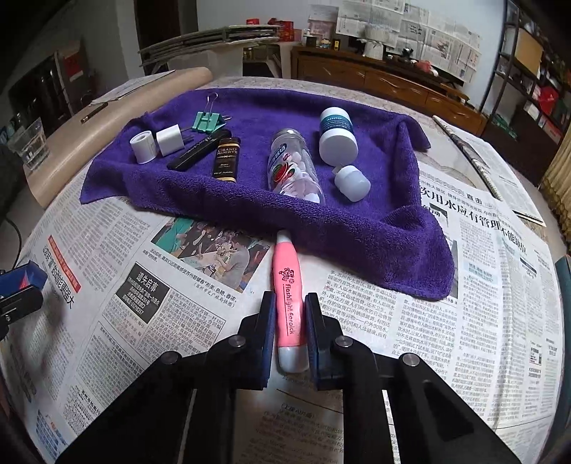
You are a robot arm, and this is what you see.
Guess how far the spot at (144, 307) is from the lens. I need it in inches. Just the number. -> 4.7
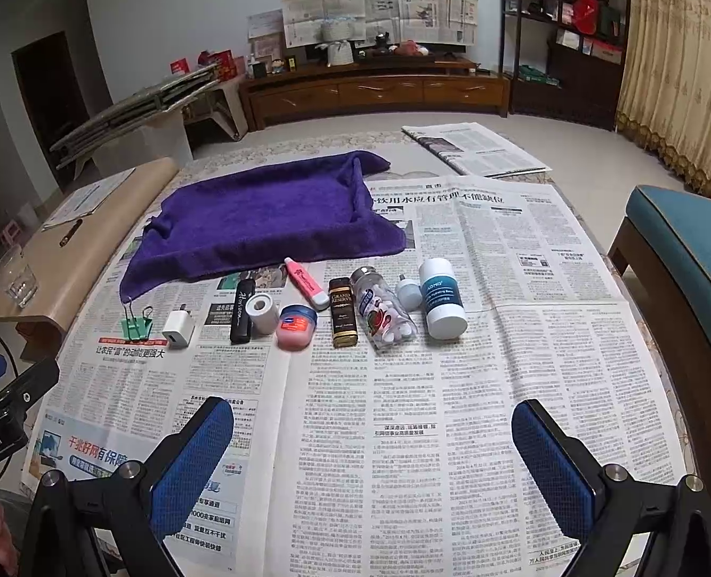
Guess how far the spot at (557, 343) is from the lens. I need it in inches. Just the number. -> 10.5
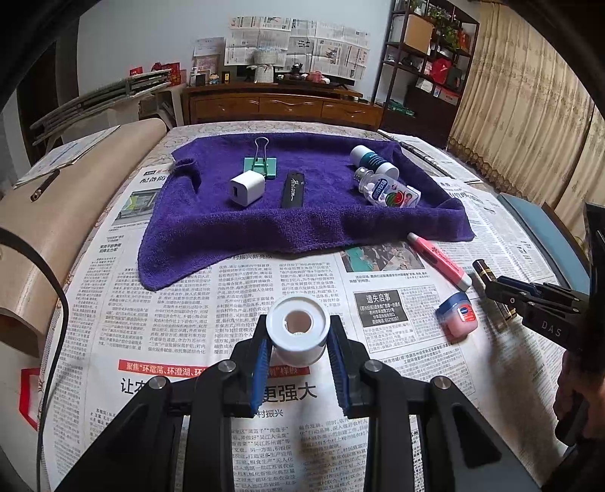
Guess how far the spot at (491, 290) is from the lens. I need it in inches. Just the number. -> 6.9
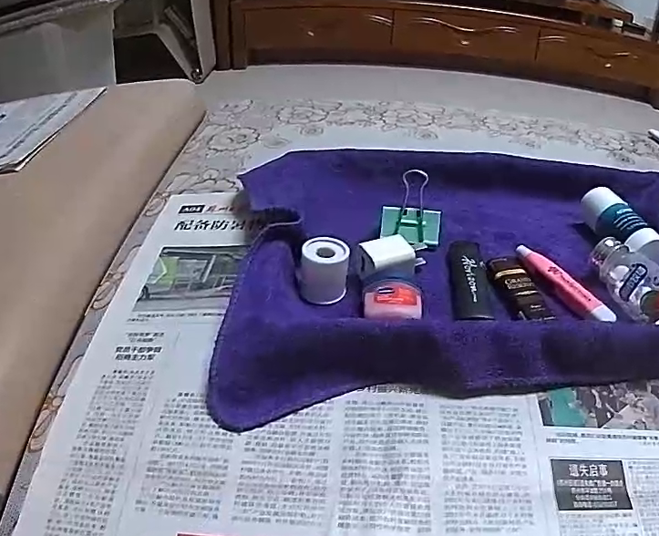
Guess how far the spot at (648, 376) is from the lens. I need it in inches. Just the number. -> 11.5
